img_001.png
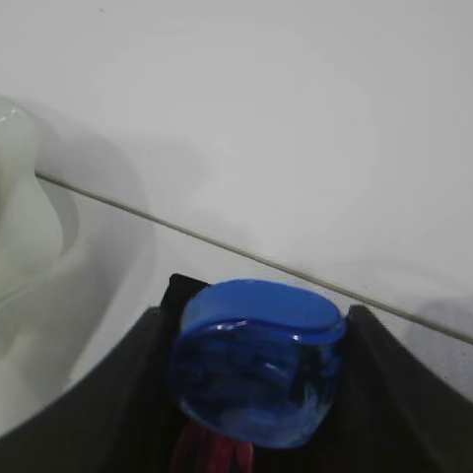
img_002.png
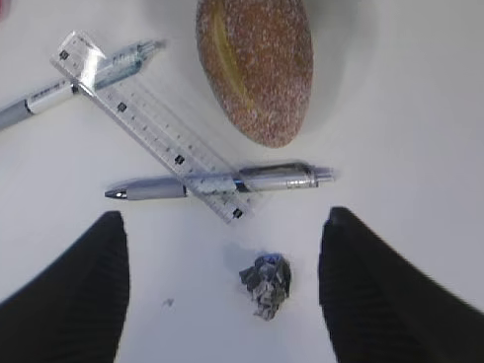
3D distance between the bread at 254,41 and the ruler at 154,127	3.8 in
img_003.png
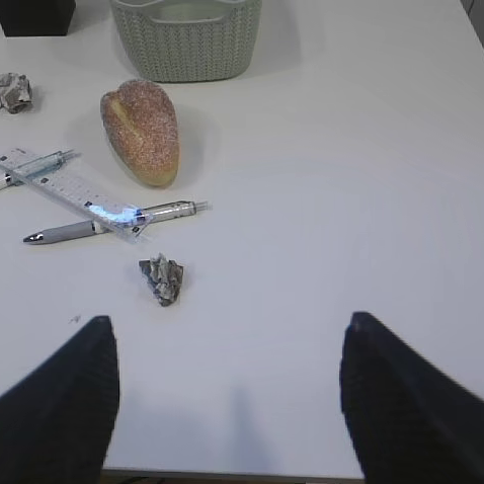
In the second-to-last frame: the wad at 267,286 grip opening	1.2 in
